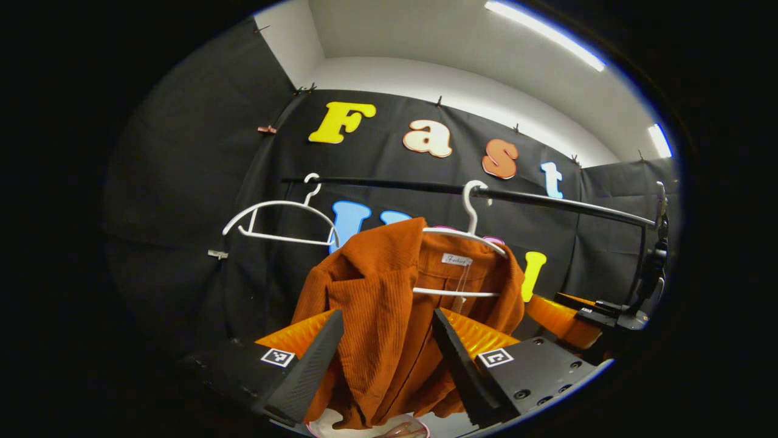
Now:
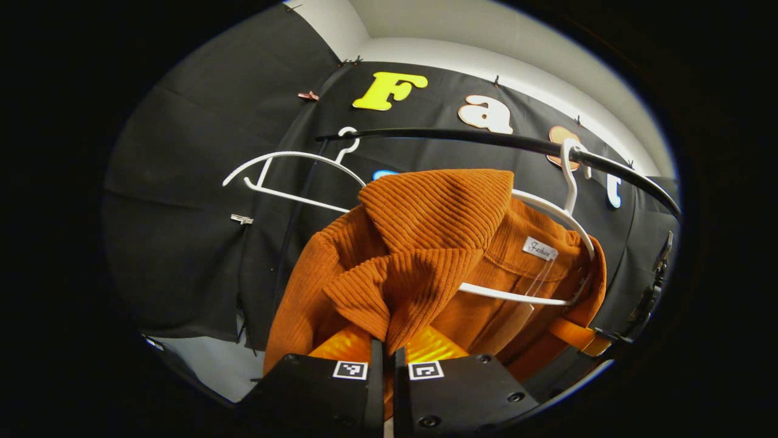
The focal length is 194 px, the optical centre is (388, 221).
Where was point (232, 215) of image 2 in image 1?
[209, 251]
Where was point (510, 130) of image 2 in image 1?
[449, 150]
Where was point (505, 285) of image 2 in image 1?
[436, 285]
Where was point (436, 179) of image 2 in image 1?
[379, 234]
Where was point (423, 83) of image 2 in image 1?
[371, 112]
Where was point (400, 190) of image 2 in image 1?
[362, 243]
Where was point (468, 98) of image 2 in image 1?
[412, 124]
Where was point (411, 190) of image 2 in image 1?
[368, 242]
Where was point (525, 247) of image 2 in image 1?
[443, 260]
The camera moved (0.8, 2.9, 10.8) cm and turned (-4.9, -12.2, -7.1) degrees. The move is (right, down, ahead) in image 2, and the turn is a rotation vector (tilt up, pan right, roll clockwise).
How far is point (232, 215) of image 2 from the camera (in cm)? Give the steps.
Same point in image 1: (209, 251)
Lens distortion: too large to triangulate
Depth ≈ 66.1 cm
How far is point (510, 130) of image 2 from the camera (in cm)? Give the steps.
Same point in image 1: (449, 150)
Lens distortion: too large to triangulate
Depth ≈ 58.7 cm
